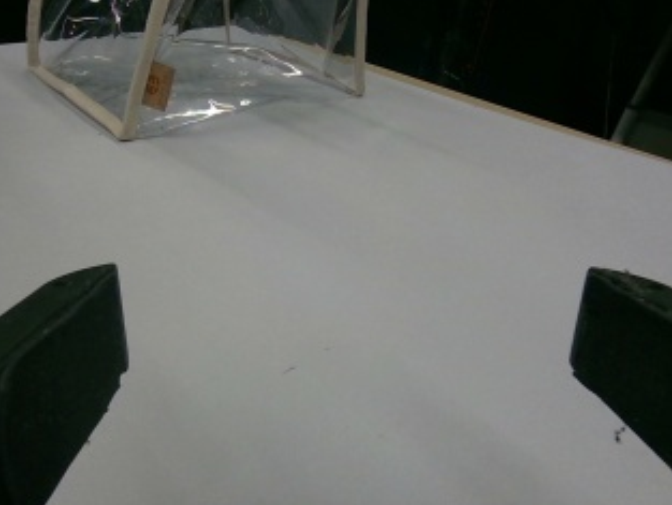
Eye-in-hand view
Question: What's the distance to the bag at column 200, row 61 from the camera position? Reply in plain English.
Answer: Roughly 15.9 inches.

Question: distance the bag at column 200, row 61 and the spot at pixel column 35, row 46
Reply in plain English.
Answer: About 6.5 inches apart.

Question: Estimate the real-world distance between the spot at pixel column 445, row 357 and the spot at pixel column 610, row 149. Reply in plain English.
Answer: Estimated: 13.0 inches.

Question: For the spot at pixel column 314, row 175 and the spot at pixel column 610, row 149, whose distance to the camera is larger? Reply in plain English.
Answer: The spot at pixel column 610, row 149 is further away.

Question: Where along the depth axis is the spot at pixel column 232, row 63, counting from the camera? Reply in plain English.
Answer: About 17.1 inches.

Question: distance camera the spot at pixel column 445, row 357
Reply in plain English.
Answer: It's roughly 7.7 inches from the lens.

